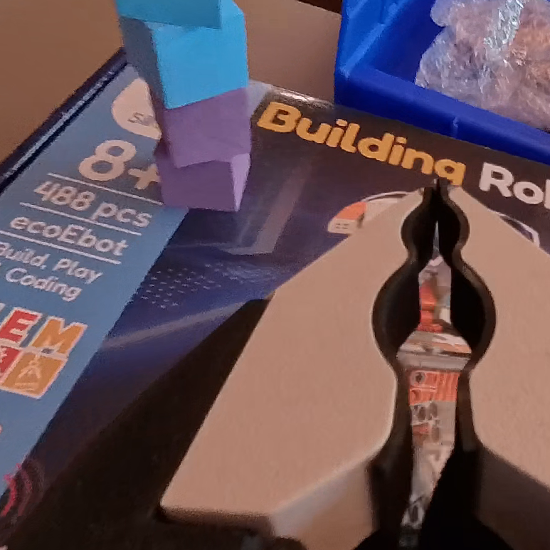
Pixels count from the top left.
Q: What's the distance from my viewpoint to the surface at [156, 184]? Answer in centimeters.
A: 22.7 cm
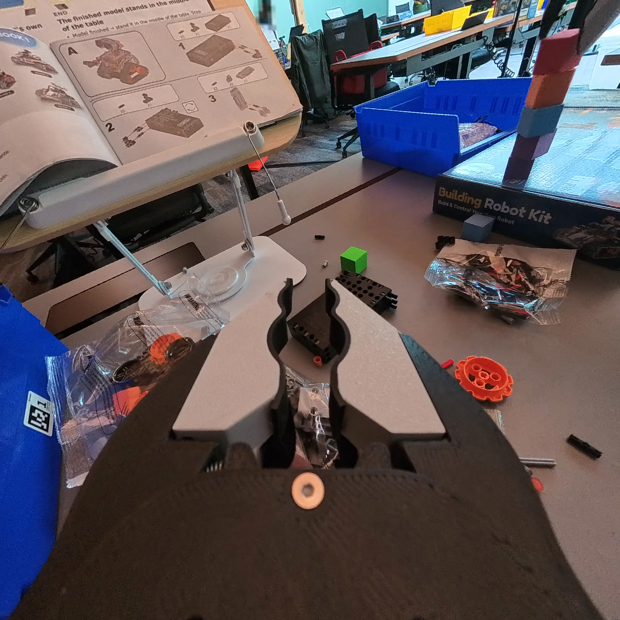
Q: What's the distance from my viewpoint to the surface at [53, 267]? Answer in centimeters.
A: 224.9 cm
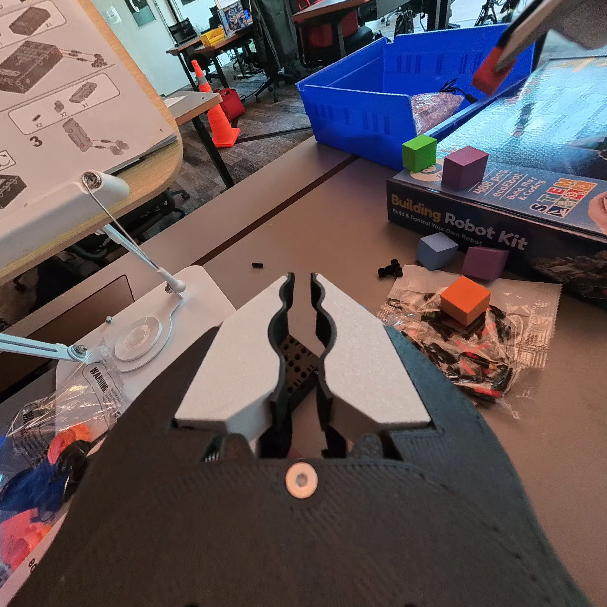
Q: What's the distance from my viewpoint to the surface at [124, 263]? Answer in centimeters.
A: 45.8 cm
